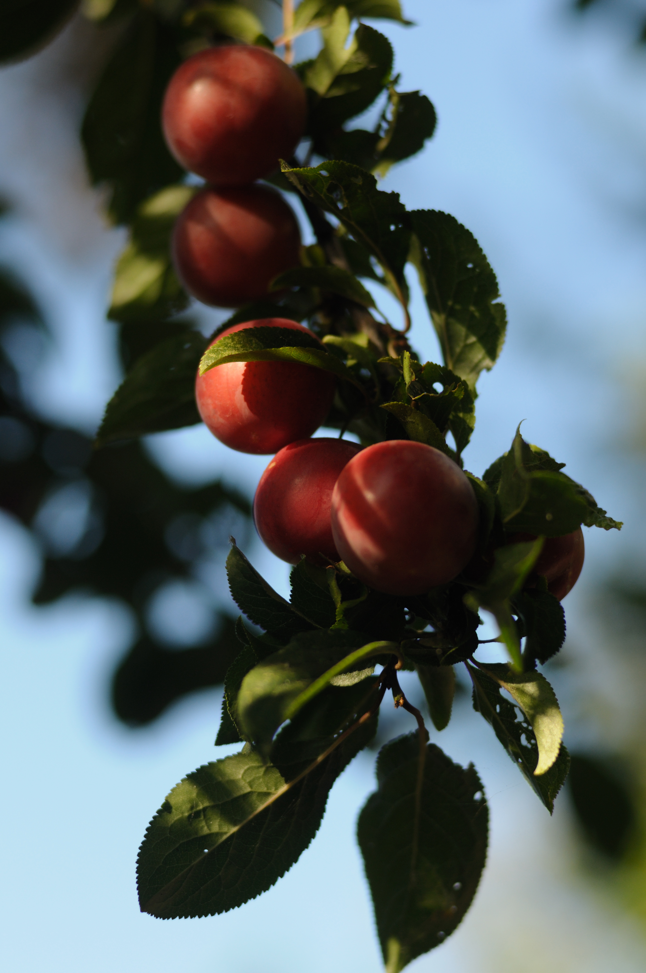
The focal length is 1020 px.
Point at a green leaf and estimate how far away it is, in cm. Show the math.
Pixel: (248, 813)
Endpoints: (143, 911), (375, 697)
Span in pixels = √((375 − 143)² + (911 − 697)²) = 316 px
Actual span ≈ 6.6 cm
Depth = focal length × actual span ÷ span in pixels = 1020 × 6.6 ÷ 316 = 21.3 cm
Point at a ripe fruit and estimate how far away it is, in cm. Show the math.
Pixel: (404, 518)
Endpoints: (378, 444), (427, 590)
Span in pixels = √((427 − 378)² + (590 − 444)²) = 154 px
Actual span ≈ 2.9 cm
Depth = focal length × actual span ÷ span in pixels = 1020 × 2.9 ÷ 154 = 19.2 cm
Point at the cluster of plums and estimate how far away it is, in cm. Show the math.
Pixel: (287, 399)
Endpoints: (178, 68), (408, 593)
Span in pixels = √((408 − 178)² + (593 − 68)²) = 573 px
Actual span ≈ 13.0 cm
Depth = focal length × actual span ÷ span in pixels = 1020 × 13.0 ÷ 573 = 23.1 cm
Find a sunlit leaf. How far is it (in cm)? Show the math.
Pixel: (517, 737)
Endpoints: (467, 663), (556, 793)
Span in pixels = √((556 − 467)² + (793 − 663)²) = 158 px
Actual span ≈ 3.3 cm
Depth = focal length × actual span ÷ span in pixels = 1020 × 3.3 ÷ 158 = 21.3 cm
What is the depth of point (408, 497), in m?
0.188
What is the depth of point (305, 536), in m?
0.215
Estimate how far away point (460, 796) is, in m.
0.222
